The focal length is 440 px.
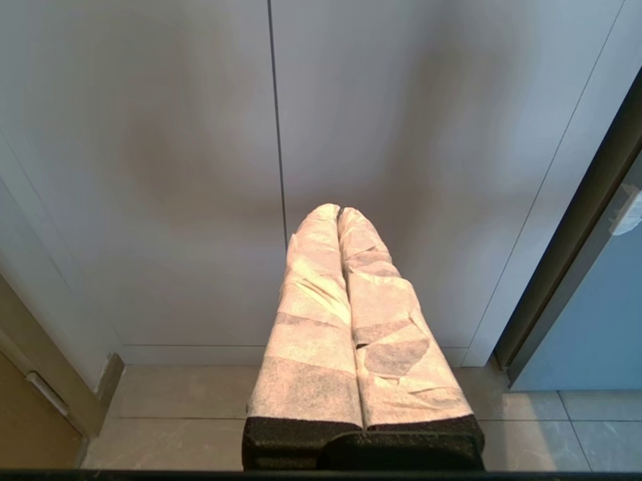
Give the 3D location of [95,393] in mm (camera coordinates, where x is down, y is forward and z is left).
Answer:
(396, 1102, 582)

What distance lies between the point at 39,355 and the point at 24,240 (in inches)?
9.33

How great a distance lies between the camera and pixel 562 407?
116.9 centimetres

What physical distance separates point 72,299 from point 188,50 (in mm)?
686

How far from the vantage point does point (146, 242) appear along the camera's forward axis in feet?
2.902

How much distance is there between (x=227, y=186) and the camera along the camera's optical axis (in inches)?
30.95

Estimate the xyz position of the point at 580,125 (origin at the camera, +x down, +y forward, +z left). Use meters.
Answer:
(-0.182, 0.717, -0.409)

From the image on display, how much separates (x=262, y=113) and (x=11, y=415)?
0.742 metres

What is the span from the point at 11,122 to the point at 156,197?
251 millimetres

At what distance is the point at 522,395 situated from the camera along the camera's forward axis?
1191 millimetres

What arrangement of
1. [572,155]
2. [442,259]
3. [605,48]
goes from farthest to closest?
[442,259], [572,155], [605,48]

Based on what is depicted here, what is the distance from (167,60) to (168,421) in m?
0.909

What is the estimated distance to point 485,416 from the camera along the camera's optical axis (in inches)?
45.31

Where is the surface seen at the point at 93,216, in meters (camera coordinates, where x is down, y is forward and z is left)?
(-0.047, 0.830, 0.440)

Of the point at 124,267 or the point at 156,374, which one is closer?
the point at 124,267

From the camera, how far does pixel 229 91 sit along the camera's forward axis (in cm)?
65.8

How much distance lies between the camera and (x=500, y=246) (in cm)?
91.0

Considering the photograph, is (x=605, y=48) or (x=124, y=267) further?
(x=124, y=267)

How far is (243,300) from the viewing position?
3.379 ft

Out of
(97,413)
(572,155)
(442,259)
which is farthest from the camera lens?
(97,413)

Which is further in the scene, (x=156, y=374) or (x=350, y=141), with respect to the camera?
(x=156, y=374)

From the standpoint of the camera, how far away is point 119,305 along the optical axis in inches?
40.81

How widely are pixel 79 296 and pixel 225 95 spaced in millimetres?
653
